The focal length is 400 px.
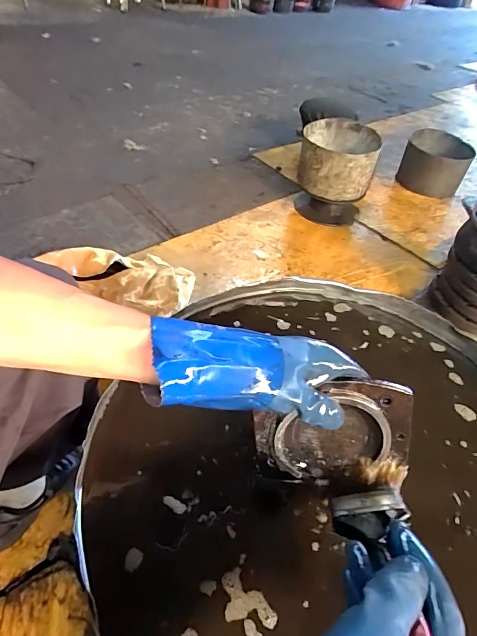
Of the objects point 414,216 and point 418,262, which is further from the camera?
point 414,216

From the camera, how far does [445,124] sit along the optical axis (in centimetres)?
224.7

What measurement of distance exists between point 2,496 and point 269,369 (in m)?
0.537

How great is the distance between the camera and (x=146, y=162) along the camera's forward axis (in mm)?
1665

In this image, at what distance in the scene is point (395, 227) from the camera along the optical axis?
59.36 inches

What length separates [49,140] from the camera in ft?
5.541

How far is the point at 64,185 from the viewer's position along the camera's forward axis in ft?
4.949

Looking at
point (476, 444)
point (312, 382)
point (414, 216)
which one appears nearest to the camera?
point (312, 382)

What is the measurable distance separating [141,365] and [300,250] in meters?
1.099

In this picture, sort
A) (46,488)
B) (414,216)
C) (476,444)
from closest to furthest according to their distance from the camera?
(476,444) < (46,488) < (414,216)

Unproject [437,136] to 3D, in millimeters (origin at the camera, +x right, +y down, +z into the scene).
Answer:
(841, -771, 1671)

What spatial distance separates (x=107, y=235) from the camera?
4.443 feet

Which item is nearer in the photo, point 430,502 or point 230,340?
point 230,340

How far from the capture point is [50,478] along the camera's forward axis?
27.84 inches

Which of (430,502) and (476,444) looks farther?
(476,444)

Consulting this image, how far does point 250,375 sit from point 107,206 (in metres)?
1.281

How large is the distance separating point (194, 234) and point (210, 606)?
3.908 feet

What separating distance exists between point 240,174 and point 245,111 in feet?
1.889

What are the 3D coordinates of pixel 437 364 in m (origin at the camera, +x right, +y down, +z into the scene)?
(0.293, 0.067, 0.589)

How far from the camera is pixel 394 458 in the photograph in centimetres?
42.7

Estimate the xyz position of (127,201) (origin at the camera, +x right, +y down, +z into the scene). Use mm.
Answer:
(-415, -437, 1470)

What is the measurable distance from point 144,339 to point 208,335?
0.057 m

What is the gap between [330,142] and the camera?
1480 millimetres
